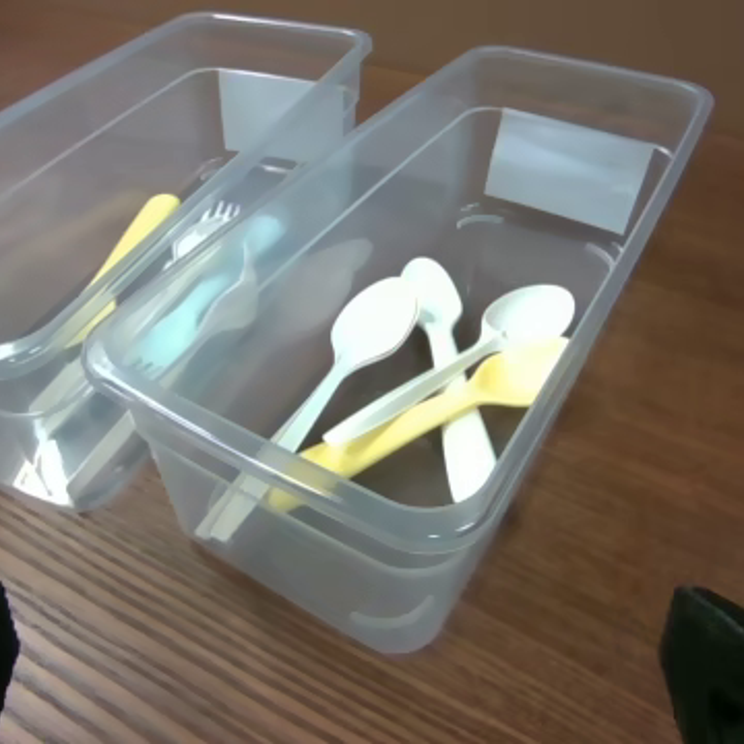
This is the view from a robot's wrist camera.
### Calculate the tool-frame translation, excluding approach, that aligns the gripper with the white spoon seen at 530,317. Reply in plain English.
To line the gripper up with the white spoon seen at 530,317 in its own frame, it should move 9.6 cm to the right and 4.5 cm down.

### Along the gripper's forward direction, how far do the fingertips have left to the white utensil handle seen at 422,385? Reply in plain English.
Approximately 19.8 cm.

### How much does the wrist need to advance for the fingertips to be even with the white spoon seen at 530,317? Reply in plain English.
Around 24.7 cm forward.

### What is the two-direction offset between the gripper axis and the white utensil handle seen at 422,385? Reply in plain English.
Shift 3.7 cm to the right and 6.0 cm down.

